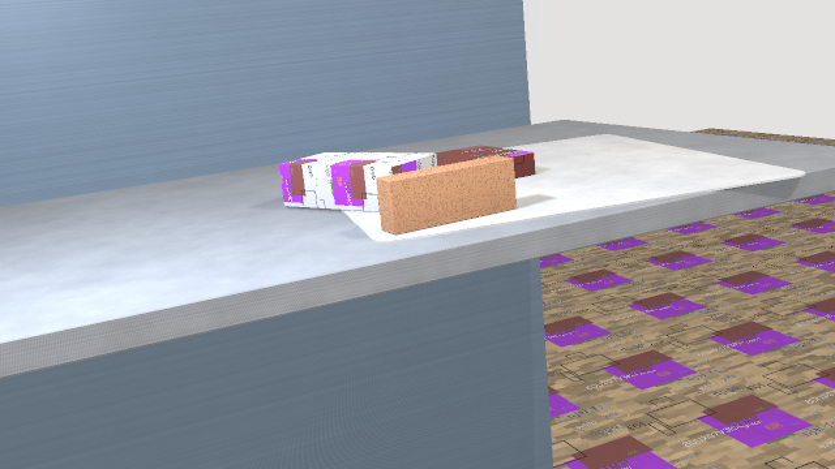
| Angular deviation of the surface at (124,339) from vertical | 0° |
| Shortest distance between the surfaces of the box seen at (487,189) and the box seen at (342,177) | 0.056 m |
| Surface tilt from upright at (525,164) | 0° |
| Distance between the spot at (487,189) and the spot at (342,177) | 0.169 m |
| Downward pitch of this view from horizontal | 14° |
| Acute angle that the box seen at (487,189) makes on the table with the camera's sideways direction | 28° |
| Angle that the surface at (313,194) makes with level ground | 90° |
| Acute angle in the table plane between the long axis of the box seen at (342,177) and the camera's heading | 52° |
